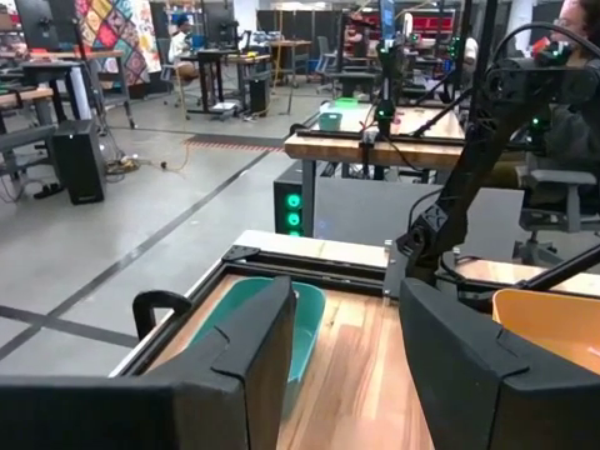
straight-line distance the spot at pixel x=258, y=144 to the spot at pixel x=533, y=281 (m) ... 4.7
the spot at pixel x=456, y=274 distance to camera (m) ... 0.7
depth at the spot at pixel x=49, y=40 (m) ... 4.2
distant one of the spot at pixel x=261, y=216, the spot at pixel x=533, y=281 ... spot at pixel x=261, y=216
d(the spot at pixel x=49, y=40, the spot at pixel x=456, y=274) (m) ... 4.8
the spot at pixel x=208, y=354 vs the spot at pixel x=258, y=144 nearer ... spot at pixel x=208, y=354
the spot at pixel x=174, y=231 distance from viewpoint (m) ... 3.0
